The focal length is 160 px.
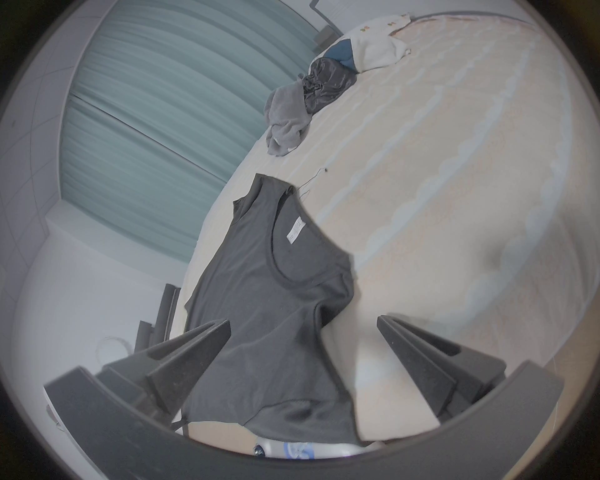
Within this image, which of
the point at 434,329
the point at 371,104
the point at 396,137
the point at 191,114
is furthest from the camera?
the point at 191,114

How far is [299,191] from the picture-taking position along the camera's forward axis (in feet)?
0.82

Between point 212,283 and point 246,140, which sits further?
point 246,140

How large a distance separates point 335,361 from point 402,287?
0.07m

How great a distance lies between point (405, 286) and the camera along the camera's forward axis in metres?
0.09

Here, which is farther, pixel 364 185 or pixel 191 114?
pixel 191 114

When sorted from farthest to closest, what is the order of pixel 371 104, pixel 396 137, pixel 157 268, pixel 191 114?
1. pixel 157 268
2. pixel 191 114
3. pixel 371 104
4. pixel 396 137

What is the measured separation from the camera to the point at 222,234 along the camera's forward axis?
529 millimetres

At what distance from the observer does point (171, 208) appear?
1640 mm

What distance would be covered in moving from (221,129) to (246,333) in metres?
1.64

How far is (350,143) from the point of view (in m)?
0.20

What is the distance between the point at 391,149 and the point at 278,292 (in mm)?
204

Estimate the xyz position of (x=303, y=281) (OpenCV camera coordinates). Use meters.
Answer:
(0.005, 0.041, 0.162)

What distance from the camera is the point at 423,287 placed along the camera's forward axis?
0.274ft

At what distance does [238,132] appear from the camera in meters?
1.25

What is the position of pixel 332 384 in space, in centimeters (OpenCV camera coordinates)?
(2.4, 10.4, 9.2)

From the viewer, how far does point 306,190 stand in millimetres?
235

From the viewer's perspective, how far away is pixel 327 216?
7.03 inches

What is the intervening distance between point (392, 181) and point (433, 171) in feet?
0.12

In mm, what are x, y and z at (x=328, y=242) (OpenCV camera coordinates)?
(29, 1, 159)

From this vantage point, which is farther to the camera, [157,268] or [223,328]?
[157,268]

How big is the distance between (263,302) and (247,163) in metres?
0.86

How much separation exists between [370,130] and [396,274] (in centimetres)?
19.2
